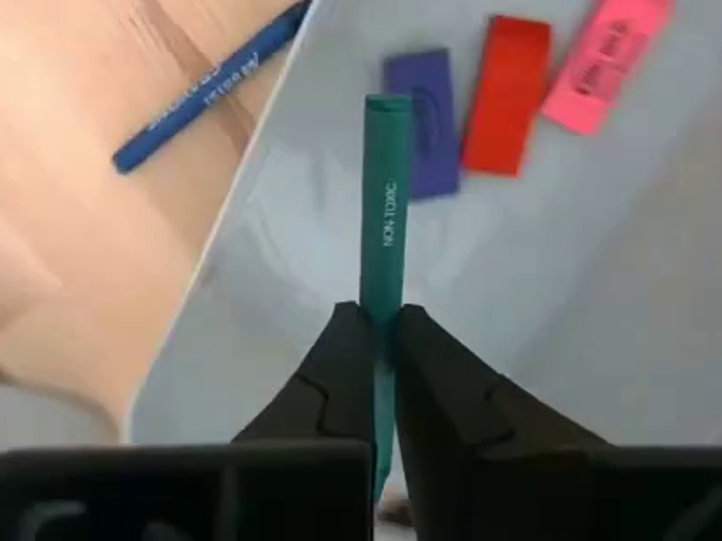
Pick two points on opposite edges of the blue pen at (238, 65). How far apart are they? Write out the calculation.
Physical size: about 8.2 cm
Endpoints: (115, 169), (309, 7)
Size in the image = sqrt((309 - 115)^2 + (169 - 7)^2) = 253 px
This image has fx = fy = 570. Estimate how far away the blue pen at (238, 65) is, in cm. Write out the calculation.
Distance = focal length * physical size / size in the image = 570 * 8.2 / 253 = 18.5 cm
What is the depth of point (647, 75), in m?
0.18
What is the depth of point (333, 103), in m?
0.19
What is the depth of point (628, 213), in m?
0.20
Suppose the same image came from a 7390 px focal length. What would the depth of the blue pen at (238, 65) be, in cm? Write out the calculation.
Distance = focal length * physical size / size in the image = 7390 * 8.2 / 253 = 239.5 cm
